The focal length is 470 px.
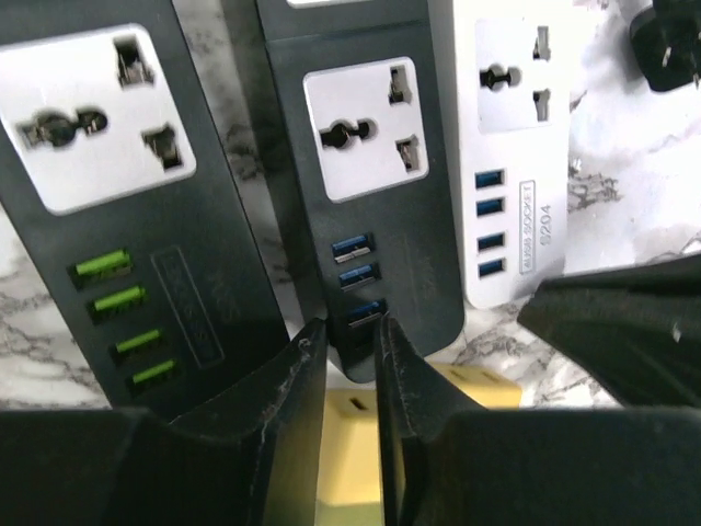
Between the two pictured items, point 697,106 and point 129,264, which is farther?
point 697,106

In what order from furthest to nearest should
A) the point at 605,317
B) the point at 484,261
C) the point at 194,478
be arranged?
the point at 484,261 → the point at 605,317 → the point at 194,478

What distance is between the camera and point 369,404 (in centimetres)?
17.2

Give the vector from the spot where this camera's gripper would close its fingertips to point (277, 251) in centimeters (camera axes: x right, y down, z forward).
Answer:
(-2.6, -2.5, 1.4)

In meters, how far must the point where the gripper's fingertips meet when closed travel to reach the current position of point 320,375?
0.028

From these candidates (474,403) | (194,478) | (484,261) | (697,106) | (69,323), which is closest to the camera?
(194,478)

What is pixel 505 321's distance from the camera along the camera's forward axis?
0.703 ft

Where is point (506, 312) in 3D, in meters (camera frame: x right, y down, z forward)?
(0.072, 0.023, 0.214)

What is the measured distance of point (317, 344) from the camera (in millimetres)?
120

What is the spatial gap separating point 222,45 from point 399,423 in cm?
12.4

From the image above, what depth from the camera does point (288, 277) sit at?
16.7 centimetres

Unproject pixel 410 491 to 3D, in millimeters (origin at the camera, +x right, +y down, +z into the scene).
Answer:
(7, 27, 54)

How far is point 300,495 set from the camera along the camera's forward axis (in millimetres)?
90

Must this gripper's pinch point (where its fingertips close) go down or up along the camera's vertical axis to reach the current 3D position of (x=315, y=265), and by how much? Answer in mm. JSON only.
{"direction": "up", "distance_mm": 20}

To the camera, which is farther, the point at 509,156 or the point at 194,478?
the point at 509,156

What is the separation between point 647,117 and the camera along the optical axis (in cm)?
22.6

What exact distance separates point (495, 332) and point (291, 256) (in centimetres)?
10.7

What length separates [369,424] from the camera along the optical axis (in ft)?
0.536

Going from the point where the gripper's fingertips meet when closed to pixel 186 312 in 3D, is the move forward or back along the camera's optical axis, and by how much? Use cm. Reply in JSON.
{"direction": "back", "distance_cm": 2.5}

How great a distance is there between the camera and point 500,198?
159mm

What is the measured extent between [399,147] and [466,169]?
1.08 inches

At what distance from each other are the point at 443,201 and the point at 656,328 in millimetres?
70

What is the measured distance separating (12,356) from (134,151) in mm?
75

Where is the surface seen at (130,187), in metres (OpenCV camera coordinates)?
(-0.051, -0.017, 0.113)

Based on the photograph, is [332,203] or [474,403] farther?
[332,203]

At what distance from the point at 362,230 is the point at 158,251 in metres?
0.054

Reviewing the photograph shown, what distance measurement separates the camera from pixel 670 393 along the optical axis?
135 mm
